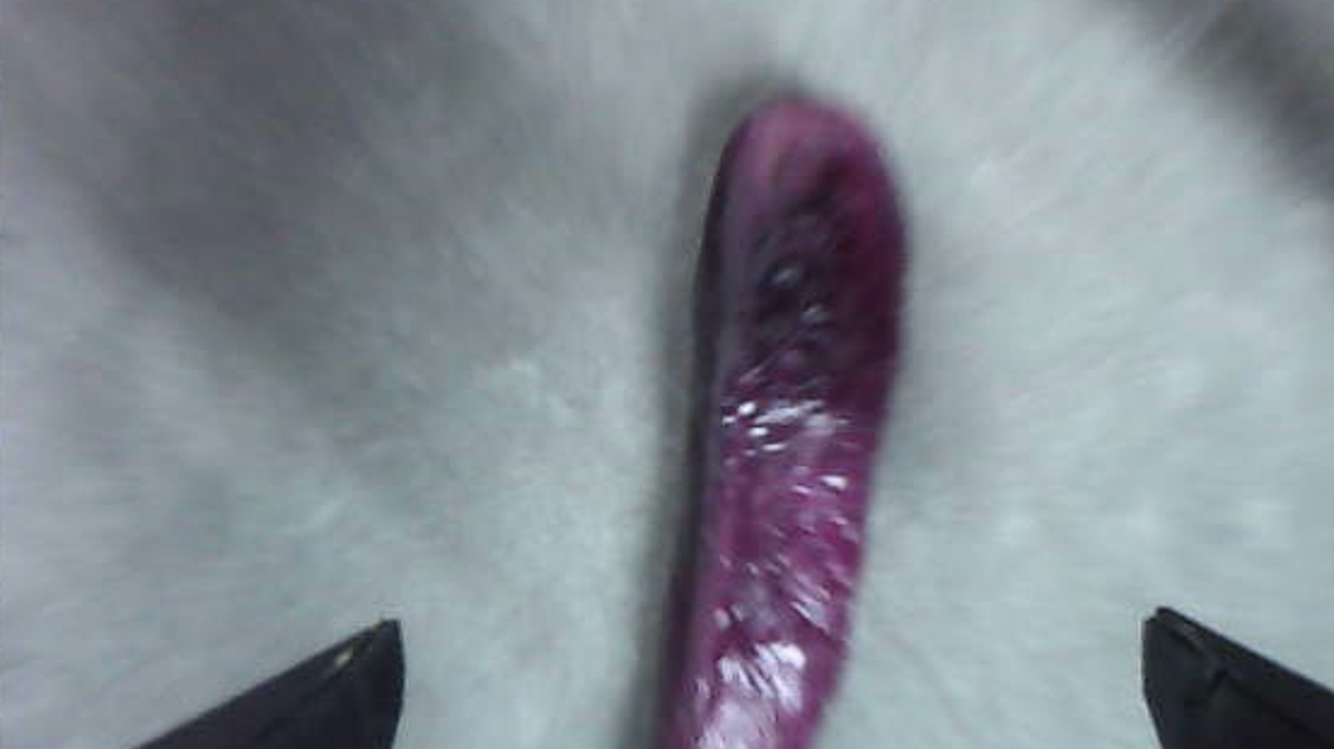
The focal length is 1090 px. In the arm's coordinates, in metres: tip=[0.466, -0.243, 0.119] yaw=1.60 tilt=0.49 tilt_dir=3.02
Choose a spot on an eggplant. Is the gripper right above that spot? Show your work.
Eggplant: pixel (798, 293)
Spot straight below the gripper: (749, 622)
Gap right in the image ≈ 0.009 m
Gap up in the image ≈ 0.061 m
Image right, in the arm's axes = (cos(yaw), sin(yaw)) = (cos(1.60), sin(1.60)) = (-0.029, 1.000)
Image up, in the arm's axes = (-sin(yaw), cos(yaw)) = (-1.000, -0.029)
Move = gap right · image right + gap up · image up = 0.009 · (-0.029, 1.000) + 0.061 · (-1.000, -0.029) = (-0.061, 0.007) m
Target = tip + move = (0.466, -0.243) + (-0.061, 0.007) = (0.405, -0.236) m
Distance to move = √((-0.061)² + 0.007²) = 0.061 m
Lined up (within 0.02 m)? 0.061 ≥ 0.02, so no
